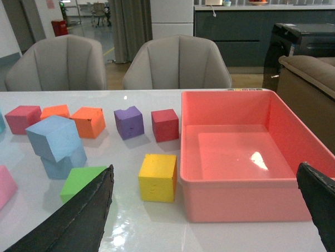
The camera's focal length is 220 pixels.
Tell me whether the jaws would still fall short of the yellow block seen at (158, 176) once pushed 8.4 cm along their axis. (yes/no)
Yes
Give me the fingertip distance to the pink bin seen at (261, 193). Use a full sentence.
The distance separating the pink bin seen at (261, 193) from the fingertips is 0.261 m.
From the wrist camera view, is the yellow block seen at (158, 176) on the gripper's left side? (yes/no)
Yes
